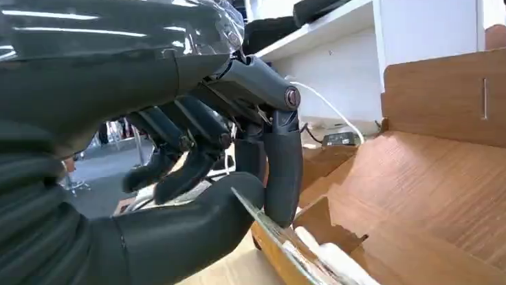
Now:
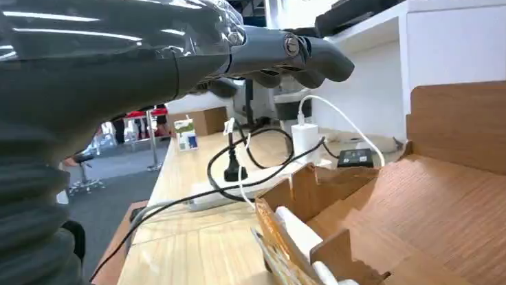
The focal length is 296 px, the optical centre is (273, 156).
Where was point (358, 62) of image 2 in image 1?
[336, 49]
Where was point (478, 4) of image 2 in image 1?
out of view
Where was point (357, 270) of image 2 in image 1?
[337, 234]
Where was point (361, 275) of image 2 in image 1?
[340, 238]
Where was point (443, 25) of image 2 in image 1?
[415, 8]
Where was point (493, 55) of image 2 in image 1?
[463, 35]
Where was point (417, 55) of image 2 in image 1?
[392, 37]
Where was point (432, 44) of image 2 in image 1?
[406, 26]
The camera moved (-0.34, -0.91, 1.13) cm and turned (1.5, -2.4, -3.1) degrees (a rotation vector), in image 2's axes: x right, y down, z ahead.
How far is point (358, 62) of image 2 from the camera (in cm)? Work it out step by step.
Same point in image 1: (336, 49)
Lens distortion: small
With the camera's turn undone = (336, 49) rotated by (-1.5, 2.4, 3.1) degrees = (354, 61)
Parallax in x = 354 - 358 = -4 px, too small to triangulate
Depth by eye ≈ 82.4 cm
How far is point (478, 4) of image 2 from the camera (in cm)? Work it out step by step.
Same point in image 1: out of view, so can't triangulate
Depth by eye ≈ 42.6 cm
